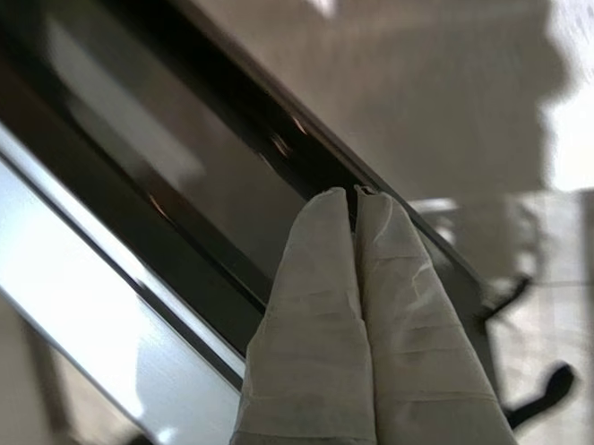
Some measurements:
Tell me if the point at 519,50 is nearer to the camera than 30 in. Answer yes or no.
Yes
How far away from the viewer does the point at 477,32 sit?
About 342 mm
